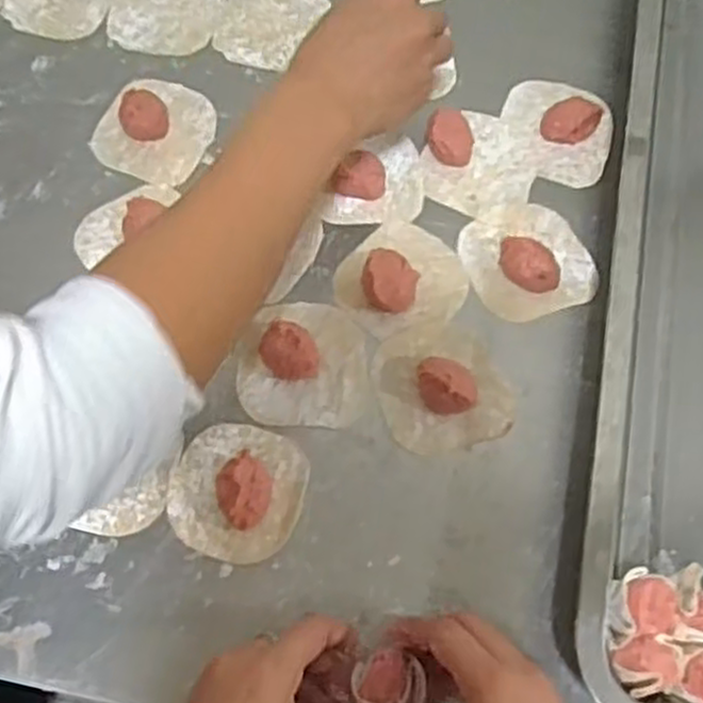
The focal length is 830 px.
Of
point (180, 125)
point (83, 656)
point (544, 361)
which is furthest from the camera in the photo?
point (180, 125)

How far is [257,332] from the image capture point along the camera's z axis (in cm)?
52.4

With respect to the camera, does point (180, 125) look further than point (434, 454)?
Yes

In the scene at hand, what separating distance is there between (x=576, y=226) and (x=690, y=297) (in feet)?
0.280

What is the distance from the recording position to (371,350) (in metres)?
0.517

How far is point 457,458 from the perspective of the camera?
1.630 feet

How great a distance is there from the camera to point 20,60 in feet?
1.969

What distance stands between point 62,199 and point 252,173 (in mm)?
228

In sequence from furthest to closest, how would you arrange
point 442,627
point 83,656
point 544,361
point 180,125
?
point 180,125 > point 544,361 > point 83,656 > point 442,627

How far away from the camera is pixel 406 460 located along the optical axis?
49.4 centimetres

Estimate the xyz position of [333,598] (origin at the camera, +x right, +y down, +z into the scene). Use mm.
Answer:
(-10, 137, 467)

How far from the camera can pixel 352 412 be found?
504 mm

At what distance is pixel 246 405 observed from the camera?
1.656 feet

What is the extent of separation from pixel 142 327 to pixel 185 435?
7.30 inches

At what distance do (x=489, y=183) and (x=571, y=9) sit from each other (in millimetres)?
184

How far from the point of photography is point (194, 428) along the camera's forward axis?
0.497m

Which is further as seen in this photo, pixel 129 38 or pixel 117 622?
pixel 129 38

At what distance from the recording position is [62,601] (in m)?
0.463

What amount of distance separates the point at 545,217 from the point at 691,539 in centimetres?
22.1

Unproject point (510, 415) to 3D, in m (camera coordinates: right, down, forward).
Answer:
(0.097, 0.039, 0.509)

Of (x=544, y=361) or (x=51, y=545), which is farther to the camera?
(x=544, y=361)

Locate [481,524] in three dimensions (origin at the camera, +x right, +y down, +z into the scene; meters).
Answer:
(0.075, 0.099, 0.483)

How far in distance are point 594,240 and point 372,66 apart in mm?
200
